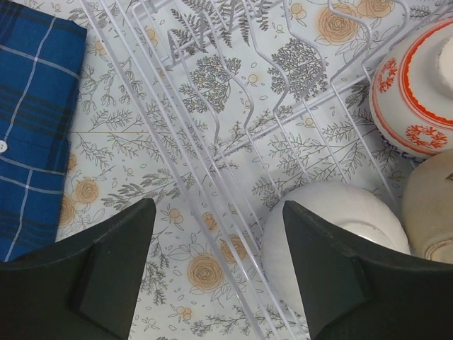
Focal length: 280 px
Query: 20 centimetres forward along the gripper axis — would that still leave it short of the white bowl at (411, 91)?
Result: no
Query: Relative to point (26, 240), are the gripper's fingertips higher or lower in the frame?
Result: higher
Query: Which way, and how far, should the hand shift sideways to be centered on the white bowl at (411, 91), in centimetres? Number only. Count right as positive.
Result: +13.9
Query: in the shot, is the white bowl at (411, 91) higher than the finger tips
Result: yes
